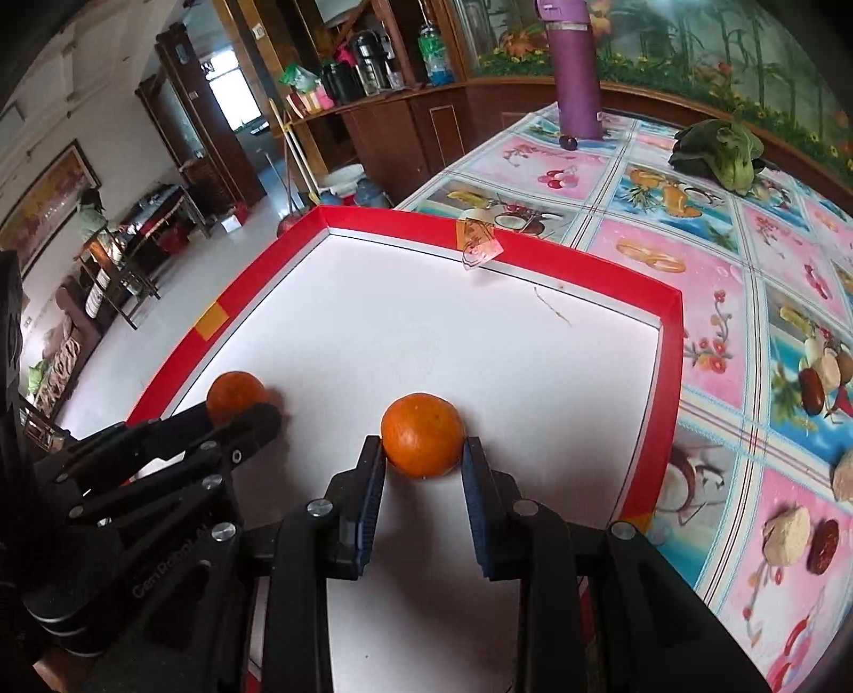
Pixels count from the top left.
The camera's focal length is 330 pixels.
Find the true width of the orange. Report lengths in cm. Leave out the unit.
3.0

